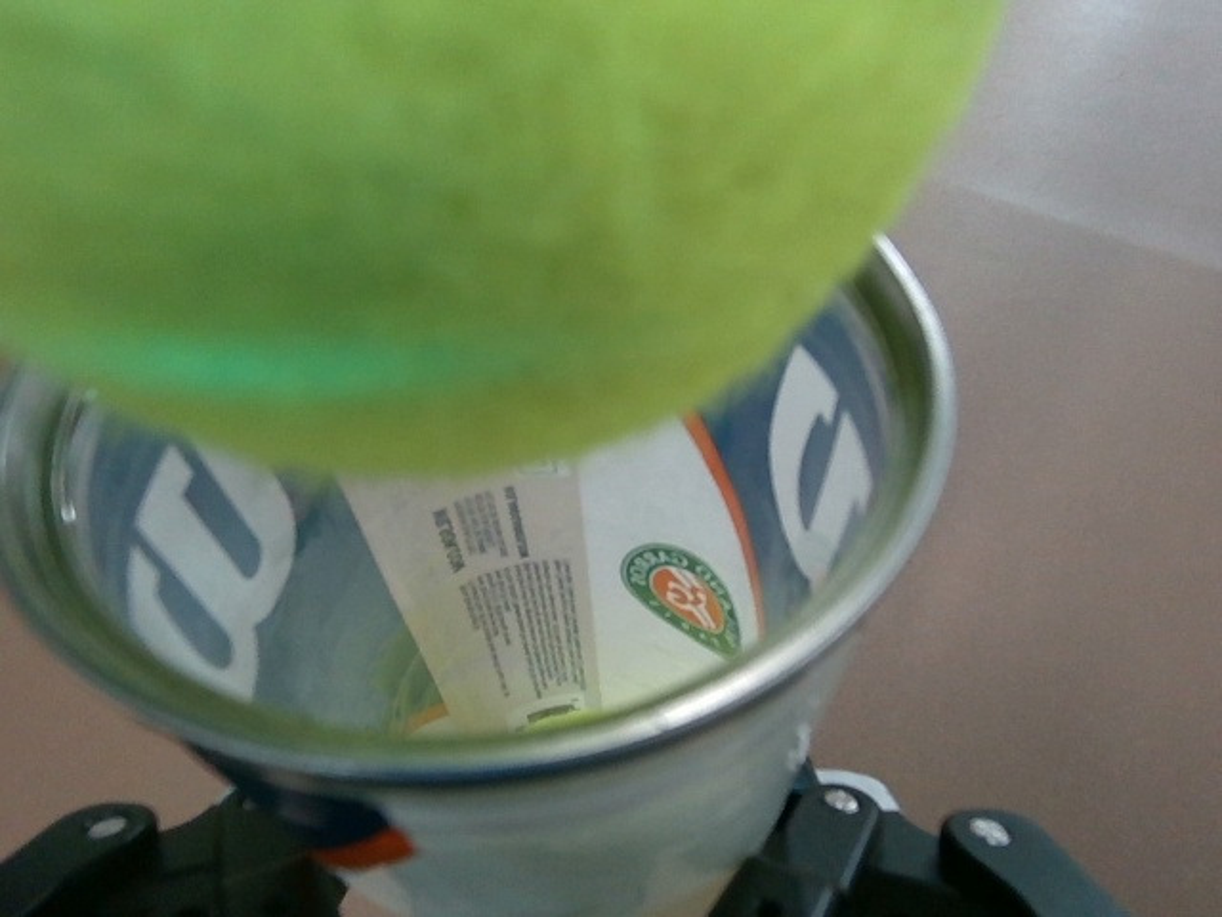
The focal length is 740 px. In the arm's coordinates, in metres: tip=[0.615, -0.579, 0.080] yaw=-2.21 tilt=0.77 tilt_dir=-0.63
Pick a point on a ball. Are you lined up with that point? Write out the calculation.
Ball: pixel (476, 213)
Where the gripper would land, going straight down: (589, 828)
Offset right in the image: about -0.004 m
Offset up in the image: about 0.023 m
Image right, in the arm's axes = (cos(yaw), sin(yaw)) = (cos(-2.21), sin(-2.21)) = (-0.597, -0.803)
Image up, in the arm's axes = (-sin(yaw), cos(yaw)) = (0.803, -0.597)
Move = offset right * image right + offset up * image up = -0.004 * (-0.597, -0.803) + 0.023 * (0.803, -0.597) = (0.021, -0.011) m
Goal = tip + move = (0.615, -0.579) + (0.021, -0.011) = (0.636, -0.590) m
Length of the move = sqrt(0.021^2 + (-0.011)^2) = 0.024 m
Lined up (within 0.02 m)? 0.024 >= 0.02, so no
